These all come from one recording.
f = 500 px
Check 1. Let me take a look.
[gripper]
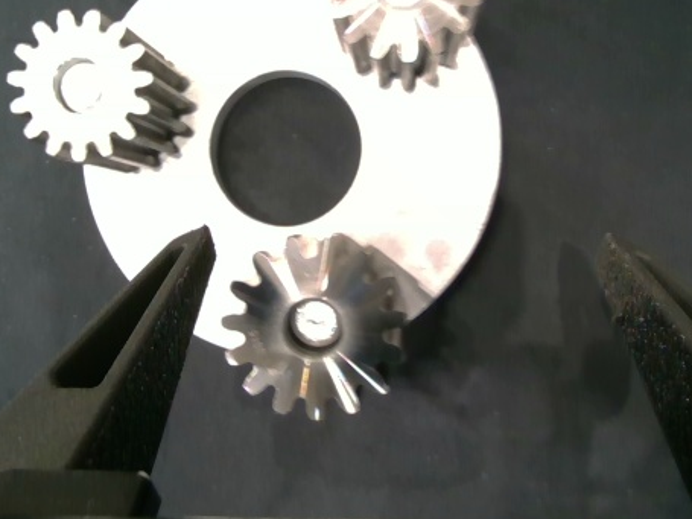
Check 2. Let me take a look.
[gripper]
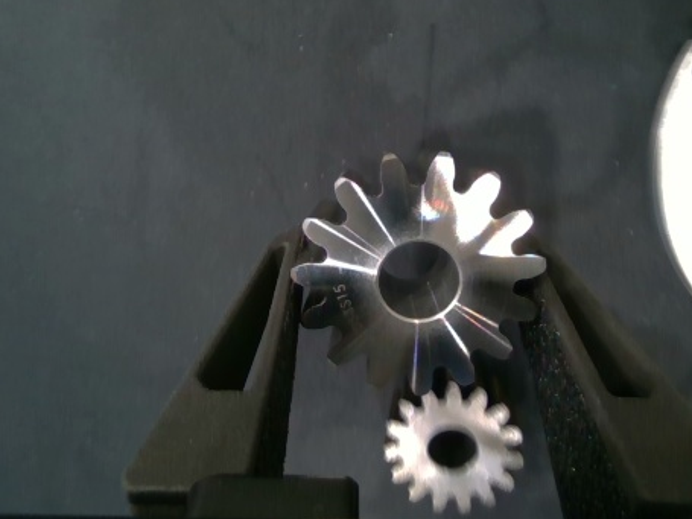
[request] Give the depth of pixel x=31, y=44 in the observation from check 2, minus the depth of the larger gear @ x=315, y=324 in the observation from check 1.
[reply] 1.6 inches
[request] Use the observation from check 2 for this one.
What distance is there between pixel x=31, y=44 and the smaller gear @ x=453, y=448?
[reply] Around 7.9 inches
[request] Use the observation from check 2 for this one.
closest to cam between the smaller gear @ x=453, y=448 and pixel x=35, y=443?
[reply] The smaller gear @ x=453, y=448
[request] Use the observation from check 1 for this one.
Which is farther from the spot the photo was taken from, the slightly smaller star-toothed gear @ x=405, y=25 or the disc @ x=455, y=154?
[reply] The disc
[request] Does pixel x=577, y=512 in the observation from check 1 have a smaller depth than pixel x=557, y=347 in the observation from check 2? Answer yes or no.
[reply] No
